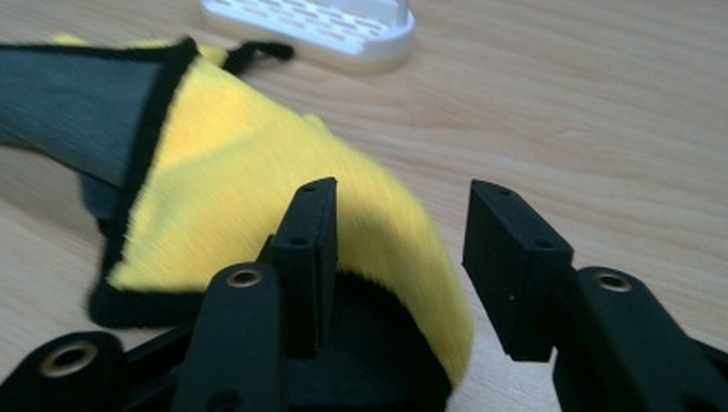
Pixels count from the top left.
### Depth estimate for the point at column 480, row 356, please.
approximately 157 mm

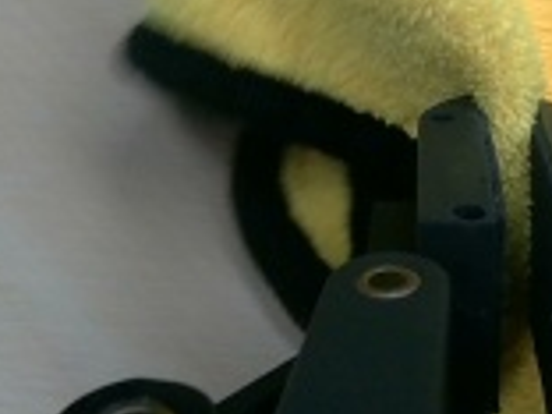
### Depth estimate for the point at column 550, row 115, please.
approximately 95 mm

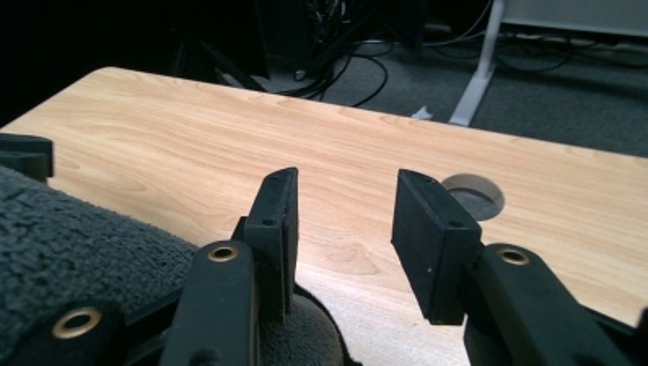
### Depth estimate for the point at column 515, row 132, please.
approximately 1239 mm

